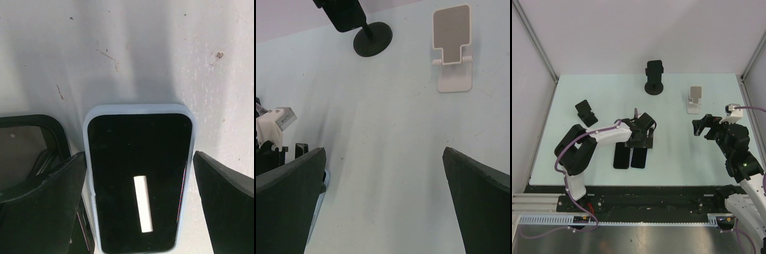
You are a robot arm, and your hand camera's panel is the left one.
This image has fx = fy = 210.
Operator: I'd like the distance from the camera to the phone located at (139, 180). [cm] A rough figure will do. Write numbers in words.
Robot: Sixteen centimetres
